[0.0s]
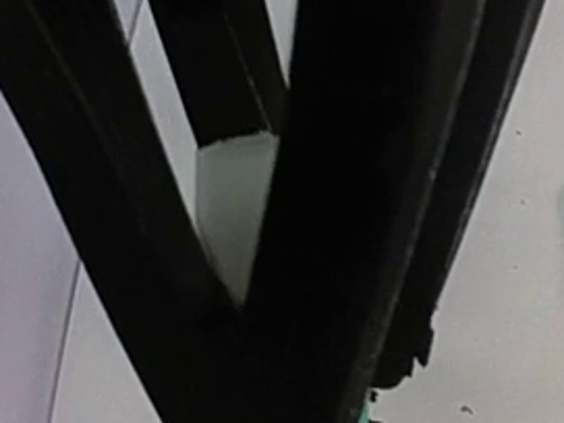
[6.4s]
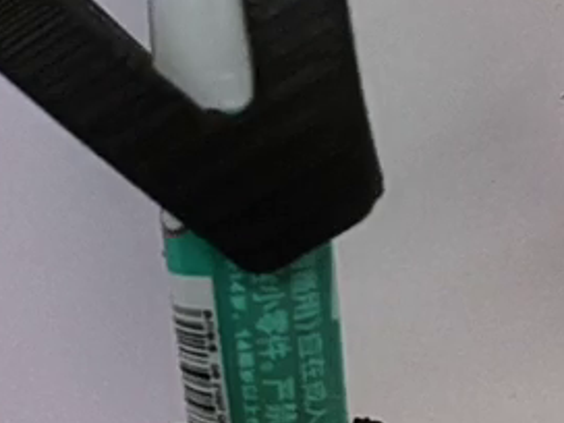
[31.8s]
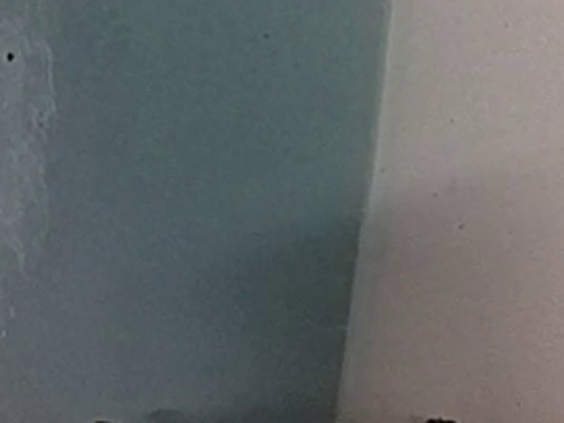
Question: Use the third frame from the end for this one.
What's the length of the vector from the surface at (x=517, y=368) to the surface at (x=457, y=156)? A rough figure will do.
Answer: Roughly 296 mm.

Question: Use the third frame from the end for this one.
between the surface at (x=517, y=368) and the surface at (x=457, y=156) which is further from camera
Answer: The surface at (x=517, y=368).

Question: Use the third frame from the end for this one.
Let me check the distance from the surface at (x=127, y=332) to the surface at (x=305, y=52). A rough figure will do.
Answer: Roughly 32 mm.

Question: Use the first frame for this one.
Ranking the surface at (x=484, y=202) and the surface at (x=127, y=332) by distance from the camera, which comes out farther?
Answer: The surface at (x=484, y=202).

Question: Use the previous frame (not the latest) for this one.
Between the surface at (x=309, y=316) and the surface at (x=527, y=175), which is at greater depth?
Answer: The surface at (x=527, y=175).

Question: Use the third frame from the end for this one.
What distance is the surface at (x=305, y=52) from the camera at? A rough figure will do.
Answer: Roughly 48 mm.

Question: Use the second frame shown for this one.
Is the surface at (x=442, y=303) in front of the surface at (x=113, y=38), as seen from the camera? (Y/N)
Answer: N.

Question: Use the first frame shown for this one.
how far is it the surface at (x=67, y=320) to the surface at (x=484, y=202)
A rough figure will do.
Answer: Roughly 380 mm.

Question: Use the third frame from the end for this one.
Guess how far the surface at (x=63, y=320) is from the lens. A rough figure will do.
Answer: Roughly 591 mm.

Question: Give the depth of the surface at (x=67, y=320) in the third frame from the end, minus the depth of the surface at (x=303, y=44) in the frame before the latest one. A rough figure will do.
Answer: 526 mm.

